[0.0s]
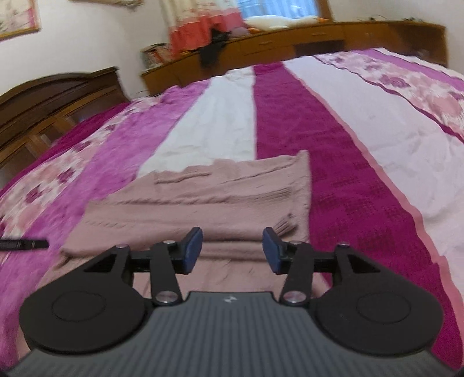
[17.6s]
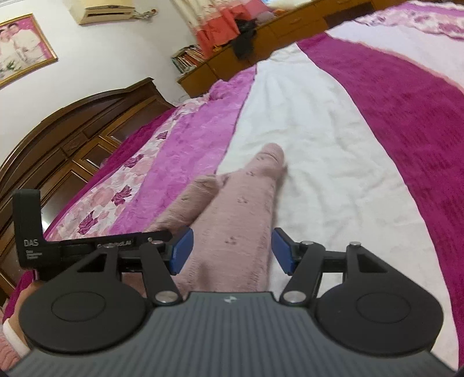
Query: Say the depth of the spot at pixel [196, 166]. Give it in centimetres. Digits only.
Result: 53.2
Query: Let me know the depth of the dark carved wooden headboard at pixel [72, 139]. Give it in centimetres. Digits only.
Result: 104.2
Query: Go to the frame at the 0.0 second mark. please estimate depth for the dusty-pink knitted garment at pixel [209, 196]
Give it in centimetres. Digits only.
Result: 33.1
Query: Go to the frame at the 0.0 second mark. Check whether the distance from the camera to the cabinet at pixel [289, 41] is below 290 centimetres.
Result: yes
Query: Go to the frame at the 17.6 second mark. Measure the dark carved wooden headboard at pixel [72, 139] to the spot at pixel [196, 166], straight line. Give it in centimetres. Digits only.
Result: 104.8
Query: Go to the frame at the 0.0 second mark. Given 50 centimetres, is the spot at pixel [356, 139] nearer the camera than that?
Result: yes
